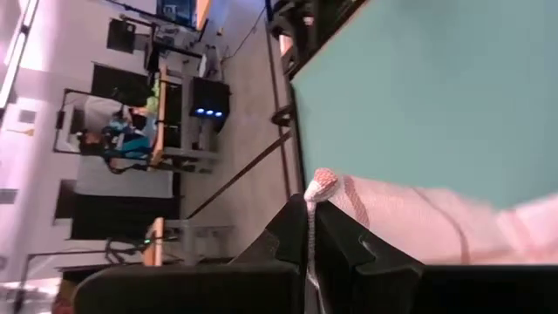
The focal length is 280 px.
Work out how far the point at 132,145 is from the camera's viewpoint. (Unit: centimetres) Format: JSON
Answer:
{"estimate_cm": 375.8}
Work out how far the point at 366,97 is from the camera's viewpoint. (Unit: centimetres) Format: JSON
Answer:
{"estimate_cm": 59.2}
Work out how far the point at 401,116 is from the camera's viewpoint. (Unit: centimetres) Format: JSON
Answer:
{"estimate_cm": 51.5}
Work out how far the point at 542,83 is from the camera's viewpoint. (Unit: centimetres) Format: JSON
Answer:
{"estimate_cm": 34.9}
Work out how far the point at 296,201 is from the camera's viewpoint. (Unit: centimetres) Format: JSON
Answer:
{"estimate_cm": 9.9}
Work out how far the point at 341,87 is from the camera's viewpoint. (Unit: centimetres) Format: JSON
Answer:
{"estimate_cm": 66.0}
